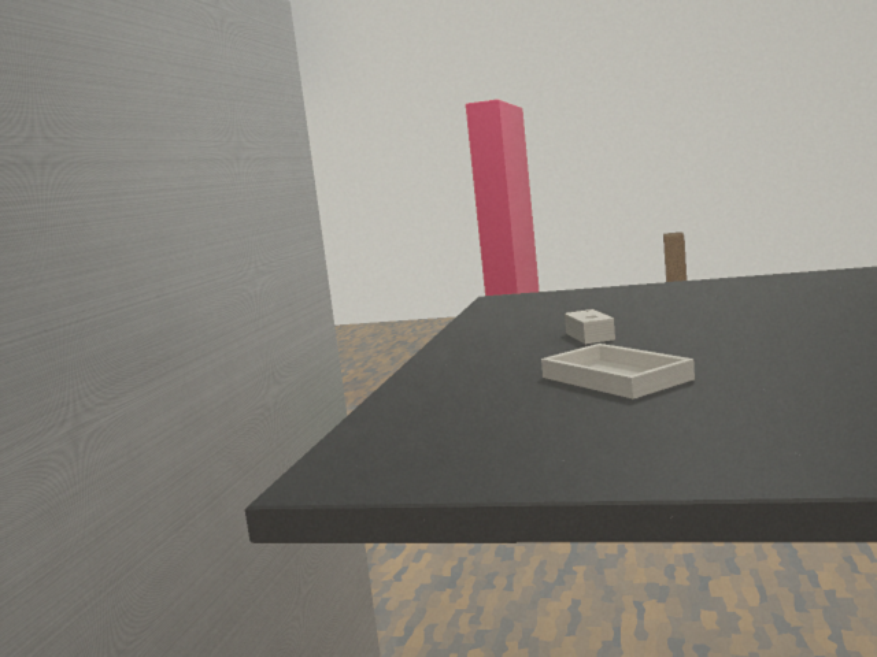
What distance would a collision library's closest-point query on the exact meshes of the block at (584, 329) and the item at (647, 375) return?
4in
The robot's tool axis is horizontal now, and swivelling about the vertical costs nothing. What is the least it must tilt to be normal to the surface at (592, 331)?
0 degrees
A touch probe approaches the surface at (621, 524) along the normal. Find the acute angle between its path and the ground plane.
0 degrees
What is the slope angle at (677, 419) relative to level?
0 degrees
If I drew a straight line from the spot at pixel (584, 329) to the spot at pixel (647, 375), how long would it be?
10in
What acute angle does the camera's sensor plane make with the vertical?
10 degrees
